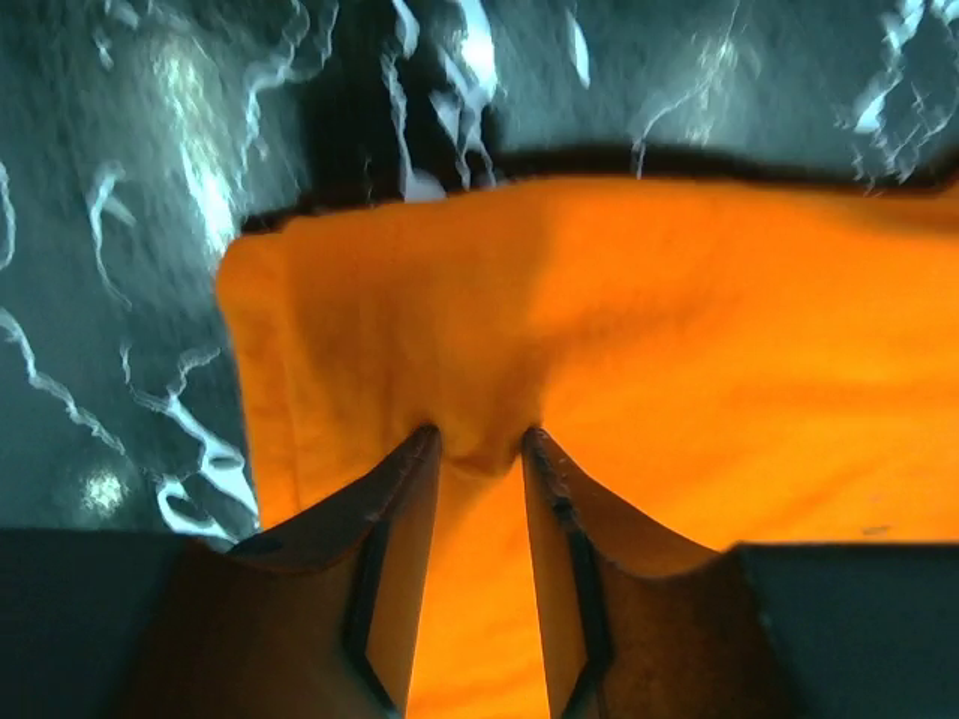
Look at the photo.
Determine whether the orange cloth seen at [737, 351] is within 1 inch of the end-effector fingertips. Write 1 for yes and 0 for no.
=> 0
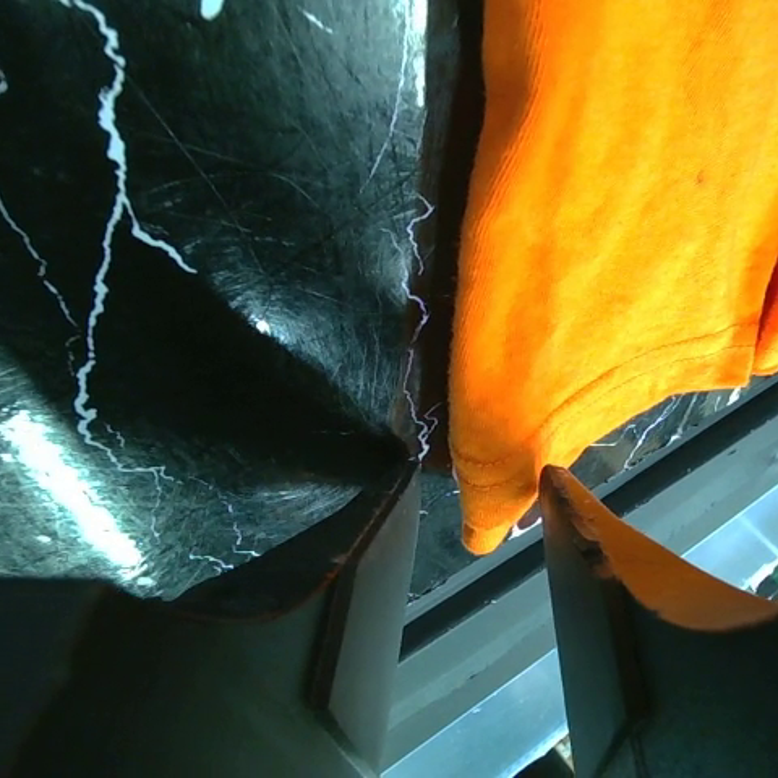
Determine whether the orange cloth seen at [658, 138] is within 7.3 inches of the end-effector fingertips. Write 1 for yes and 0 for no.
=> 1
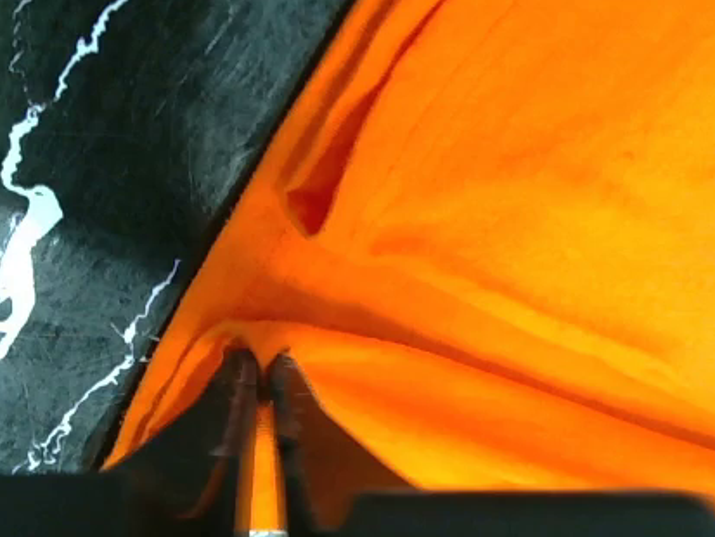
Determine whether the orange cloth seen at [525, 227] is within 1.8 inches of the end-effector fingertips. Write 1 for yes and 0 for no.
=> 0
